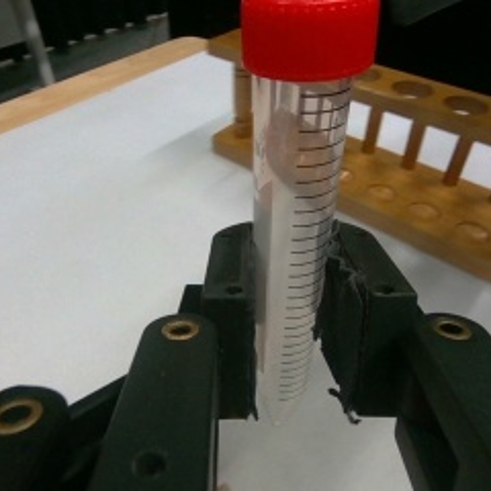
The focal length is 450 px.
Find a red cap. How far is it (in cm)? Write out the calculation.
Pixel: (309, 37)
Edges: (242, 40), (375, 40)
Size in pixels = 375 - 242 = 133 px
Actual size ~ 1.9 cm
Distance from the camera = focal length * actual size / size in pixels = 450 * 1.9 / 133 = 6.4 cm
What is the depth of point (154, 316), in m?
0.236
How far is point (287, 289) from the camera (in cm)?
9.0
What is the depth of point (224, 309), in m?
0.076
